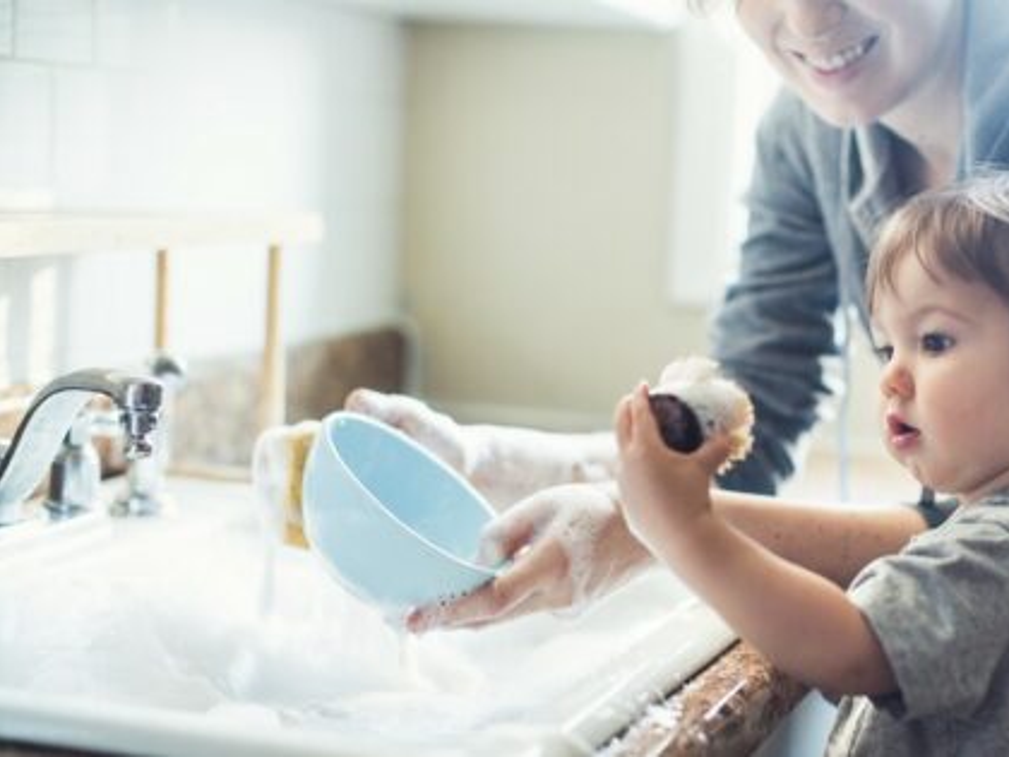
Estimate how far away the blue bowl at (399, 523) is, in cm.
95.6
